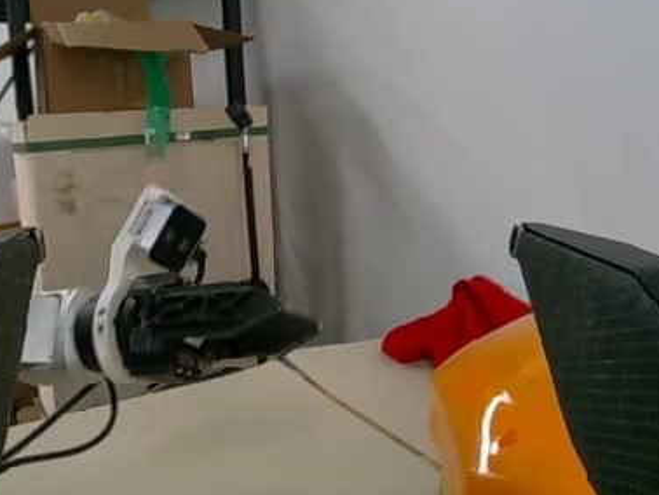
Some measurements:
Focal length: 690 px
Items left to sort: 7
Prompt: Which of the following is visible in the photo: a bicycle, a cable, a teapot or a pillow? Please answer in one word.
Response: Cable

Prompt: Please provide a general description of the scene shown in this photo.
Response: The photo shows a pale work surface beside a plain, light-coloured wall, with a black and white robotic arm reaching in from the left. A glossy orange object and a red fabric-like item rest on the right, partly behind a dark gripper finger. Cardboard boxes are stacked in the background on the left.

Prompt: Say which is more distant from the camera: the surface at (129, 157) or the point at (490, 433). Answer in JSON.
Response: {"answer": "surface at (129, 157)"}

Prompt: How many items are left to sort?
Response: There are 7 items left to sort.

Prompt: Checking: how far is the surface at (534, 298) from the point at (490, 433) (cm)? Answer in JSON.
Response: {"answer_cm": 9.5}

